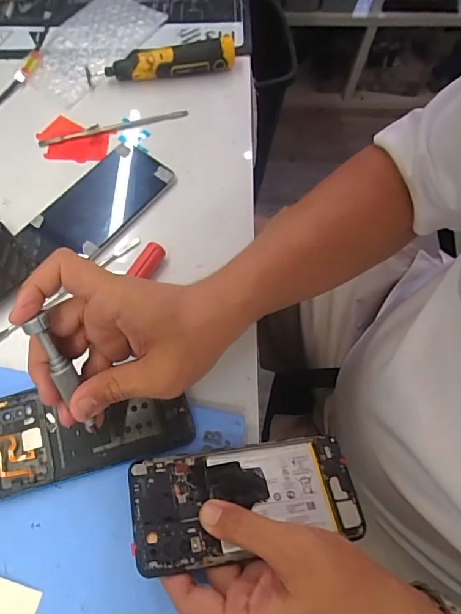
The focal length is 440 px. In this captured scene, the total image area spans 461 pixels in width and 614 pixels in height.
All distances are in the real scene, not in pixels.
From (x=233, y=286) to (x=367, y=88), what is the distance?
1499mm

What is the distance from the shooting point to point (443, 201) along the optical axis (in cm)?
37.4

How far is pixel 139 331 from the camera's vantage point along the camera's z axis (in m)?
0.27

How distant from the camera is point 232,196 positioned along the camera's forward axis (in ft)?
1.44

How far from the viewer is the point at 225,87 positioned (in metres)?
0.50

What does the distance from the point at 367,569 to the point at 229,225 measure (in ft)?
0.97

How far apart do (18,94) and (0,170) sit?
110 mm

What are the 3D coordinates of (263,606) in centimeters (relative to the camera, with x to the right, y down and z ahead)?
(1.7, 16.9, 24.9)

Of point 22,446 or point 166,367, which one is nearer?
point 166,367

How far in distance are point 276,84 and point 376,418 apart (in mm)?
746

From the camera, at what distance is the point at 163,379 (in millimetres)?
270

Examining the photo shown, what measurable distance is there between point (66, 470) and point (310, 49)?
1.49m

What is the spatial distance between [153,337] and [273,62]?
1381mm

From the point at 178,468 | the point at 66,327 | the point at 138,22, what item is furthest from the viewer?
the point at 138,22

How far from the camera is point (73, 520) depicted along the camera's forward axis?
0.31 meters

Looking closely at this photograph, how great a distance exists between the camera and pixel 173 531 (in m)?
0.28

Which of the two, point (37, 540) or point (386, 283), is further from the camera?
point (386, 283)

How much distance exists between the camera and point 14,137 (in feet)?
1.52

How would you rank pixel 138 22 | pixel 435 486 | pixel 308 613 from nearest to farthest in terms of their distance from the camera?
pixel 308 613
pixel 435 486
pixel 138 22

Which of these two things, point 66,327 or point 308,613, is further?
point 66,327

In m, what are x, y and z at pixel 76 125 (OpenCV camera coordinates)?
(-0.171, -0.199, 0.478)

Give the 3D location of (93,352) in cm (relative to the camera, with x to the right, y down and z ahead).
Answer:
(-9.9, 3.2, 30.7)

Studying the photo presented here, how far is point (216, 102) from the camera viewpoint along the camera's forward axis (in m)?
0.49
